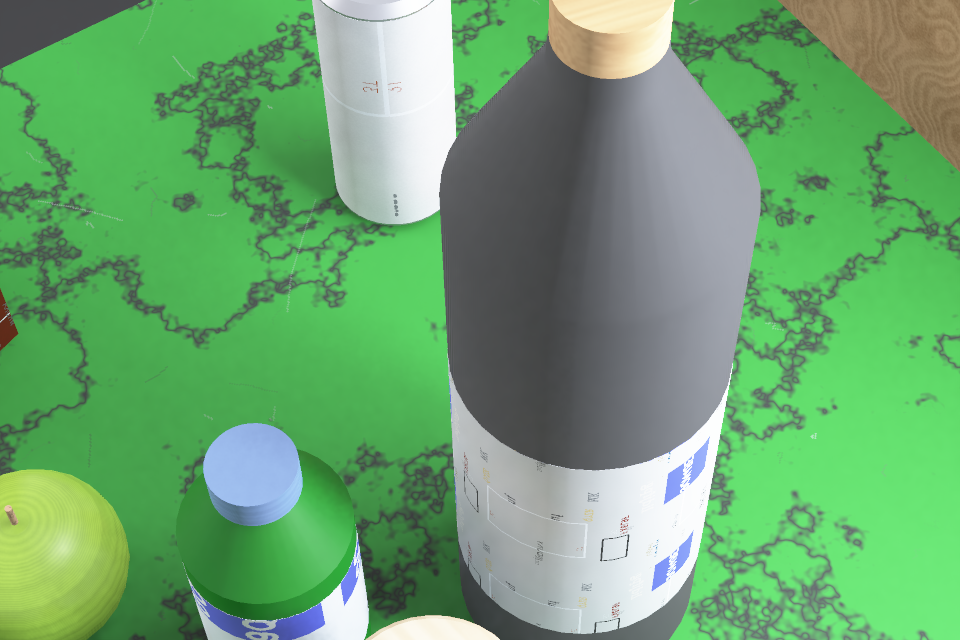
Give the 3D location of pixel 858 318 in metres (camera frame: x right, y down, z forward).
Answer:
(0.156, -0.001, 0.758)

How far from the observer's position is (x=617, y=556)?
59.1cm

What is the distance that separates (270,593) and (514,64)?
33.2 cm

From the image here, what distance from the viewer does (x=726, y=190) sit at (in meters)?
0.481

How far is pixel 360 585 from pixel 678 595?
11.3 cm

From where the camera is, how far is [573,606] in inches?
24.43

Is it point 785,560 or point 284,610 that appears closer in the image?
point 284,610

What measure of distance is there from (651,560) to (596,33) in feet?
0.749

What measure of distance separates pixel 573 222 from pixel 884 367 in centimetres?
31.5

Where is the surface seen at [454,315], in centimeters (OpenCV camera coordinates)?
(-0.7, -0.1, 52.4)

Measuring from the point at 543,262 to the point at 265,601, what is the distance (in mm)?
180

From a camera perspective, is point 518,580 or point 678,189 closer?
point 678,189

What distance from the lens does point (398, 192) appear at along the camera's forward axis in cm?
76.5

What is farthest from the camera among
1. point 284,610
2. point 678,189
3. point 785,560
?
point 785,560

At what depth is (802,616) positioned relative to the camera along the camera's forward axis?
0.684 metres

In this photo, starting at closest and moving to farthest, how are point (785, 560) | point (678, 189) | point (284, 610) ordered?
point (678, 189) < point (284, 610) < point (785, 560)

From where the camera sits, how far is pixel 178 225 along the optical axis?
79.1cm

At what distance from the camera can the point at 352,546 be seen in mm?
610

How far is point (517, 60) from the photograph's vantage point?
2.759ft

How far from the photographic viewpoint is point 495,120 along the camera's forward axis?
480 mm

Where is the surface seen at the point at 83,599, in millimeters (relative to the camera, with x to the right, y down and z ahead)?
(-139, 98, 644)

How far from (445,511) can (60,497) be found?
148mm

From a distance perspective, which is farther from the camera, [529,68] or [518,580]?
[518,580]
